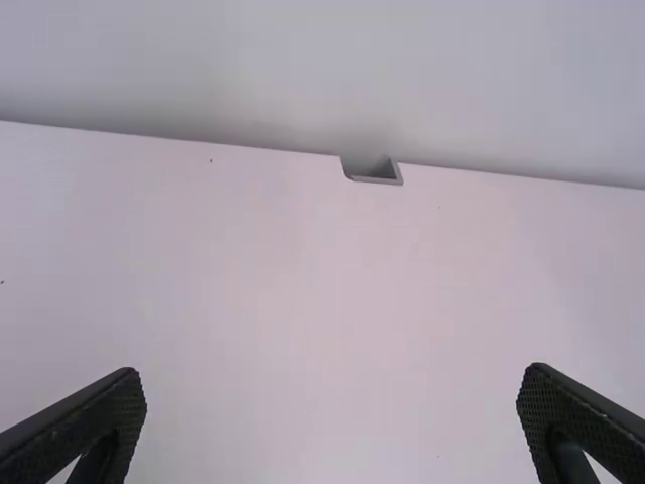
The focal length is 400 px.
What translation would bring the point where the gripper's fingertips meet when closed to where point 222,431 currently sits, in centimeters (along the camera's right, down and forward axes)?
(-6.4, 7.4, 13.5)

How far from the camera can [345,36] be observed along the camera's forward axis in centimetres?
30.8

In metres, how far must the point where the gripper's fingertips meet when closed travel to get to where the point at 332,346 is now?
0.191

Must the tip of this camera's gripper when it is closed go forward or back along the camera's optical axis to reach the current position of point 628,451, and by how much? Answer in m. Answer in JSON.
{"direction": "back", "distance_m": 0.033}

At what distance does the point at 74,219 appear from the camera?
26.4cm

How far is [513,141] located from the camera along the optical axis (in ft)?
1.510

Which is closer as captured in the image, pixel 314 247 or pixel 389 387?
pixel 389 387

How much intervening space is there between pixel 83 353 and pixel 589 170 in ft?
2.042

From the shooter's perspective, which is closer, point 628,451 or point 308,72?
point 628,451

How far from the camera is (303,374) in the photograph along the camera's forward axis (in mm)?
265

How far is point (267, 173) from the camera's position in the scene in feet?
1.138

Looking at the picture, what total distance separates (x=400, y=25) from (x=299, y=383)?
0.281 meters

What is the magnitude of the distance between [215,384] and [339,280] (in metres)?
0.121

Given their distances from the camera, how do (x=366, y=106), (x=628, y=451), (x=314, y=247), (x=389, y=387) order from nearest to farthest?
(x=628, y=451) < (x=389, y=387) < (x=314, y=247) < (x=366, y=106)

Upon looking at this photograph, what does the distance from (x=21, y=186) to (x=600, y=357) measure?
502mm

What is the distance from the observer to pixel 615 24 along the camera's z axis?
1.147 feet

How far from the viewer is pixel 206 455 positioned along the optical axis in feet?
0.724

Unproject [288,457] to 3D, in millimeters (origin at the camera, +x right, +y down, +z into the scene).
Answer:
(-26, 127, 235)

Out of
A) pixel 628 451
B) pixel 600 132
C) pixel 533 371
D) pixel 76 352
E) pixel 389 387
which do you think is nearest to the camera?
pixel 628 451

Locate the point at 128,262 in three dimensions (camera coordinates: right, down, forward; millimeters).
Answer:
(-136, 11, 262)

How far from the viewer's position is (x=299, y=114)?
364mm

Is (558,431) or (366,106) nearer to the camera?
(558,431)

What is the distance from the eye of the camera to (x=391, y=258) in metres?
0.346

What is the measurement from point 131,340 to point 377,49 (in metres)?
0.284

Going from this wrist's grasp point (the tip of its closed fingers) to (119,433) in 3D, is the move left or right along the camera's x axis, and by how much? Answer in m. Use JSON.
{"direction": "left", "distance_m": 0.046}

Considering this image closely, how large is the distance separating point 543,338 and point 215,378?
0.958 ft

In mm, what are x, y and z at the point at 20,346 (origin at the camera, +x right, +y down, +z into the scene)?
(-172, 56, 216)
